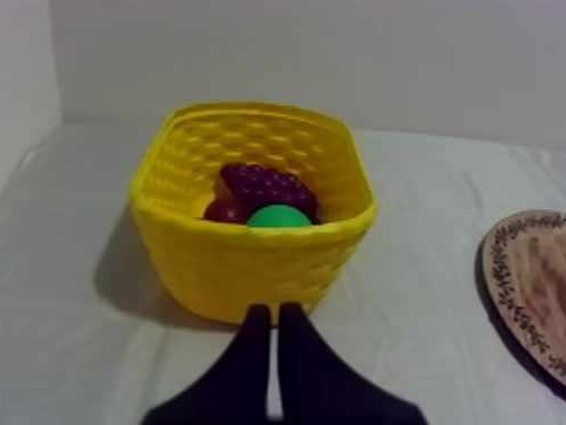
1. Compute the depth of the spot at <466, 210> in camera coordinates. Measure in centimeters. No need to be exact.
It's 52 centimeters away.
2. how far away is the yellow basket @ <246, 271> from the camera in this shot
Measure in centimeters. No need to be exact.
Its depth is about 31 centimeters.
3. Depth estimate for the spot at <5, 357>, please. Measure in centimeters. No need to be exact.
30 centimeters.
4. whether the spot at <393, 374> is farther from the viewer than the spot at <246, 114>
no
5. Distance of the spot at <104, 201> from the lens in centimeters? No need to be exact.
It's 50 centimeters away.
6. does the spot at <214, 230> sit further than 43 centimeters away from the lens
no
